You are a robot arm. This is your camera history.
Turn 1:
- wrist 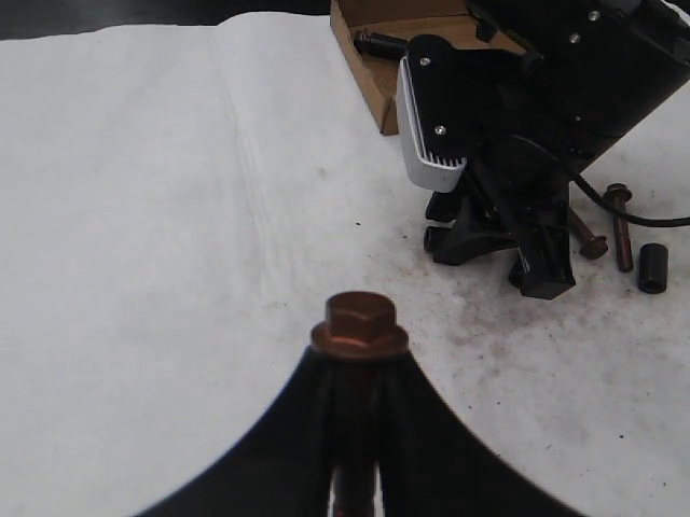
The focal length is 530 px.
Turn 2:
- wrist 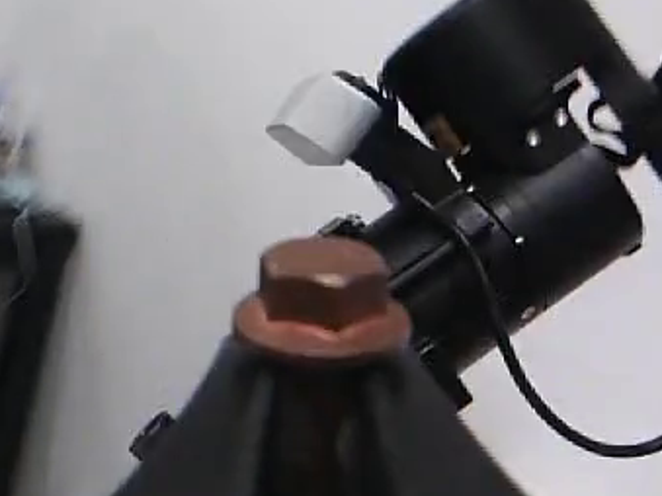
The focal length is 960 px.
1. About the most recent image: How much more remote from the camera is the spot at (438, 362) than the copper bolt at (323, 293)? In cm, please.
24.6 cm
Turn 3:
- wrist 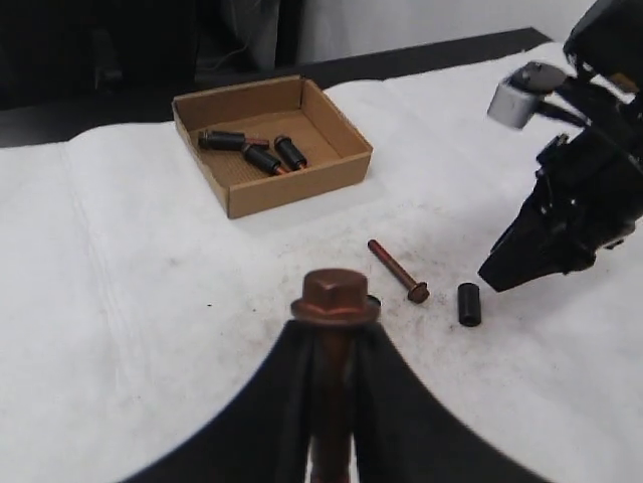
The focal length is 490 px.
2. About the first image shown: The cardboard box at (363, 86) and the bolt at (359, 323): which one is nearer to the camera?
the bolt
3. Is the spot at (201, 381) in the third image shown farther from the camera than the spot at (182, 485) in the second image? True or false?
true
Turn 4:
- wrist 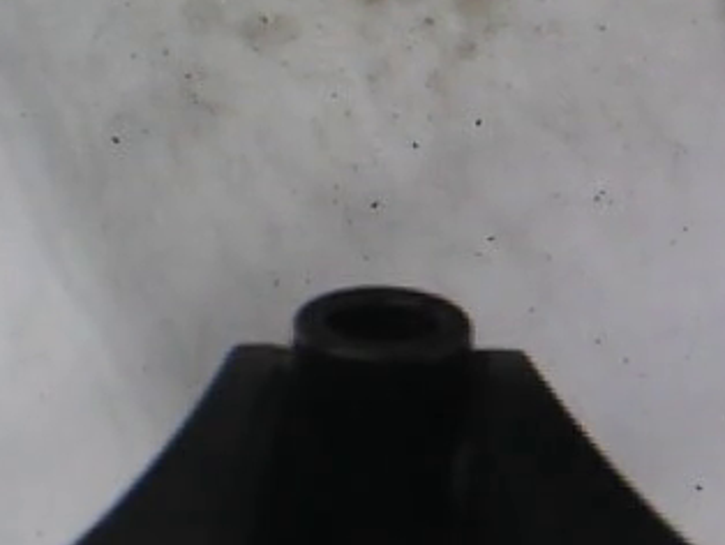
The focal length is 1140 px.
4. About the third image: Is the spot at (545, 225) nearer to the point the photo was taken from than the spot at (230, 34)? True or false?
true
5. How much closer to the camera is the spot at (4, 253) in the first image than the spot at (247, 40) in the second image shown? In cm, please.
56.8 cm
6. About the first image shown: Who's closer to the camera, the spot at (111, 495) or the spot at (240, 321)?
the spot at (111, 495)
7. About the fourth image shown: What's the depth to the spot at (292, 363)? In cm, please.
11.1 cm
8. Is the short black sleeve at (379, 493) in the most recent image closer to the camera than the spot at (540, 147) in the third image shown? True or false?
true
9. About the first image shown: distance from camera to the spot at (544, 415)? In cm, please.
31.7 cm
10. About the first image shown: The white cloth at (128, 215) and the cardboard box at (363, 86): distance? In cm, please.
21.8 cm
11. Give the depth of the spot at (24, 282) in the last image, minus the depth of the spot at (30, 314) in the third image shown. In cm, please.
-10.0 cm
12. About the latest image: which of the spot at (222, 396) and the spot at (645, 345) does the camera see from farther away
the spot at (645, 345)
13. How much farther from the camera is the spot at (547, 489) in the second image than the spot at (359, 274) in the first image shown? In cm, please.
48.6 cm
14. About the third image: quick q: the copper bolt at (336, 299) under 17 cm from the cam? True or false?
true
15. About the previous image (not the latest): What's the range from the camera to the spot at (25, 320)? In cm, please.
36.0 cm
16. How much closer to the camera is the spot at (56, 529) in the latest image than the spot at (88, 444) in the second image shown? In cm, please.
84.5 cm
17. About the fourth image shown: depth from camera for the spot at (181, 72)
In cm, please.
27.4 cm
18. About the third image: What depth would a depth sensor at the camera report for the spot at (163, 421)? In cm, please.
32.2 cm
